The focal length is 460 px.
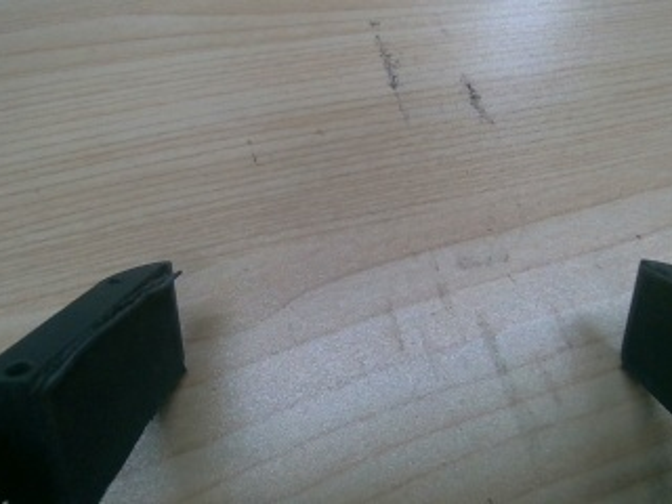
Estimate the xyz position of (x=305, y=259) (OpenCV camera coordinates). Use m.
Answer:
(-0.007, 0.002, 0.110)

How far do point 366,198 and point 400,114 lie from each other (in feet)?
0.097

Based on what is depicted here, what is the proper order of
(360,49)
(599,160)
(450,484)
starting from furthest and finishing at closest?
(360,49) → (599,160) → (450,484)

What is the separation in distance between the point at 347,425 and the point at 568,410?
1.80 inches

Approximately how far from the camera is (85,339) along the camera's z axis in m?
0.063

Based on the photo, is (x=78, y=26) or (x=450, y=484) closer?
(x=450, y=484)

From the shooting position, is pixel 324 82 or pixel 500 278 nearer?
pixel 500 278

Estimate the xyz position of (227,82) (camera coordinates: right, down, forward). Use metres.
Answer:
(-0.032, -0.050, 0.136)

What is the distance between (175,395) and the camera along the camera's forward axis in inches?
3.81

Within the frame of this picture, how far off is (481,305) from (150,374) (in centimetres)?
7.0

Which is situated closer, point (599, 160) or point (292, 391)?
point (292, 391)

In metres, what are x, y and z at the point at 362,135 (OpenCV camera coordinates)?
(0.007, -0.032, 0.125)

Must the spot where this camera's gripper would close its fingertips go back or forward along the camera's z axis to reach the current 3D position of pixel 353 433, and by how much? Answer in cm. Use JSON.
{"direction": "back", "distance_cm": 2.1}

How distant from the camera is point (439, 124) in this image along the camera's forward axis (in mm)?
126

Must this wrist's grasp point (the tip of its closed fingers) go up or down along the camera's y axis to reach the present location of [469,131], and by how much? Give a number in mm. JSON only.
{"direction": "up", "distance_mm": 41}

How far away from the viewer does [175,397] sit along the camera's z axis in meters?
0.097

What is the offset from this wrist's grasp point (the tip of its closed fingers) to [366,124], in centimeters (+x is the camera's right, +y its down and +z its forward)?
(-0.5, -4.3, 1.4)

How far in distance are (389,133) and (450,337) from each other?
0.058 m

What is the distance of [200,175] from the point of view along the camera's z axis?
122 millimetres

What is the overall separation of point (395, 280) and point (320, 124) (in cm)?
5.0

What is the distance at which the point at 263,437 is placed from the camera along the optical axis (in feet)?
0.303

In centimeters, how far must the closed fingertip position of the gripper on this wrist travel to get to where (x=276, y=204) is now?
3.5

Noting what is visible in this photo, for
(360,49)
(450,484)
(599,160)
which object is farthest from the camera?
(360,49)

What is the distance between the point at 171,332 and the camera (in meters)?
0.083

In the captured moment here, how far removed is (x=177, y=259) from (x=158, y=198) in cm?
1.9

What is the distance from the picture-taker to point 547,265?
0.106m

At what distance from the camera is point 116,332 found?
0.068m
